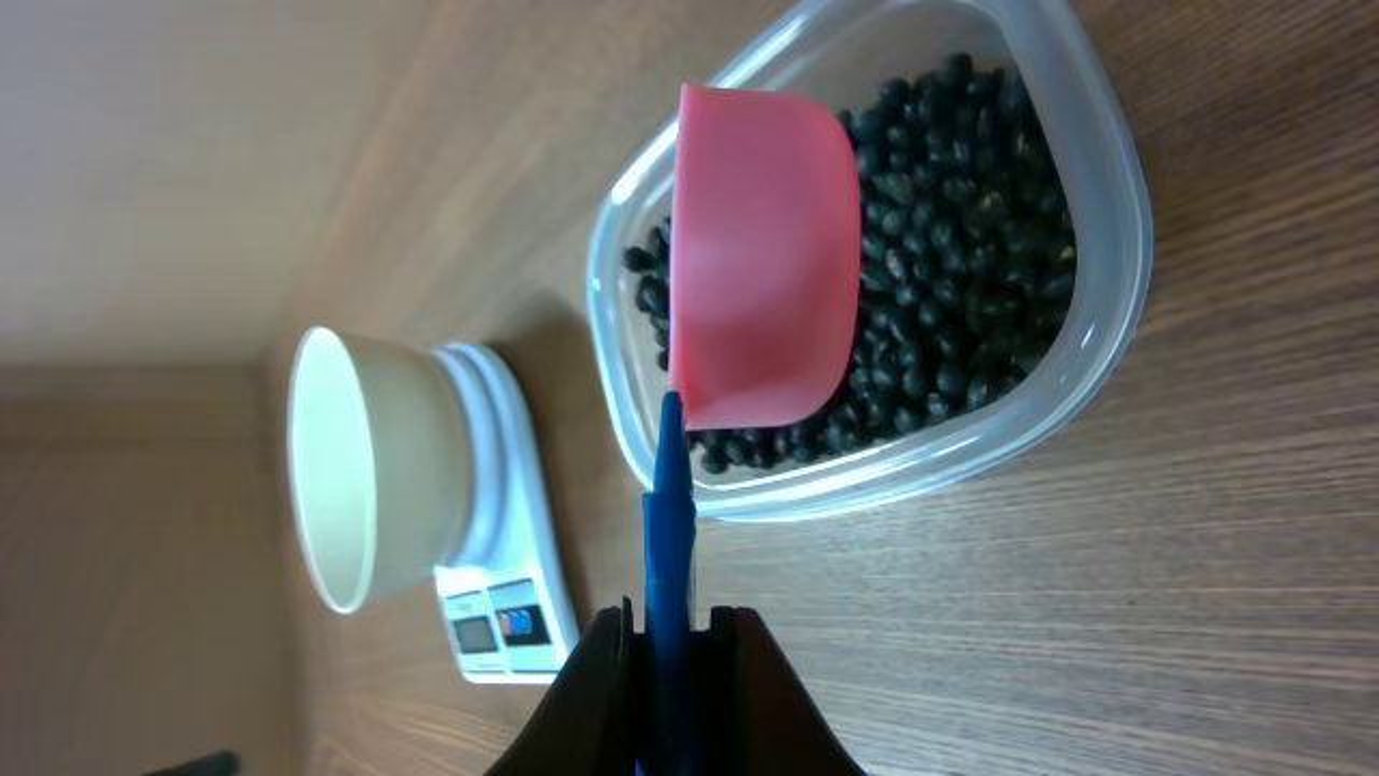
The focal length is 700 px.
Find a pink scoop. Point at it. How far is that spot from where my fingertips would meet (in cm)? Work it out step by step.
Where the fingertips would meet: at (680, 643), depth ≈ 9.5 cm
Pink scoop: at (763, 201), depth ≈ 12.5 cm
Forward = object depth - fingertip depth = 12.5 - 9.5 = 3.0 cm
Right of the fingertips ≈ 1.5 cm
Down from the fingertips ≈ -6.8 cm
Distance = √(forward² + right² + down²) = √(3.0² + 1.5² + (-6.8)²) = 7.6 cm
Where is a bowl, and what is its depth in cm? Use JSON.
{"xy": [841, 44], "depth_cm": 17.4}
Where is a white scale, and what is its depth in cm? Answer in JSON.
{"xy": [500, 585], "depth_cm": 42.4}
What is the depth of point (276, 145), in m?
0.62
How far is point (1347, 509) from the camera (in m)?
0.15
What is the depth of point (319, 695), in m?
0.90
